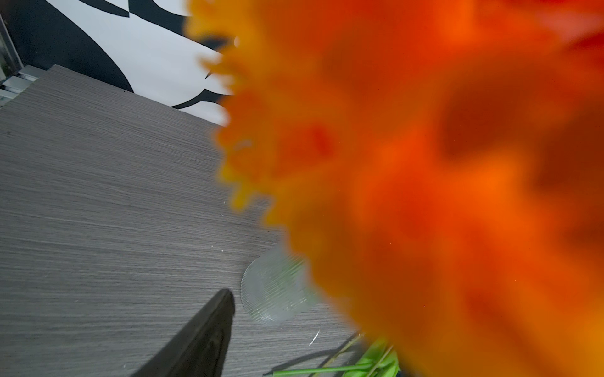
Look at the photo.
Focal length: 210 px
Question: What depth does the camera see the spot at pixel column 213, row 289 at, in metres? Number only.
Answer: 0.268

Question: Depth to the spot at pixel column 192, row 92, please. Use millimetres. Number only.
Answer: 384

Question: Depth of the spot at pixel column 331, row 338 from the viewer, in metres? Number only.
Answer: 0.311

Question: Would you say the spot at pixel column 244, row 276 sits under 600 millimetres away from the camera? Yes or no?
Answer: yes

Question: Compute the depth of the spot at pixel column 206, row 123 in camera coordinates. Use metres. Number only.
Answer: 0.409

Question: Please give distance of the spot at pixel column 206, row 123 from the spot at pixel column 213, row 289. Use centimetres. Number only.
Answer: 28.4

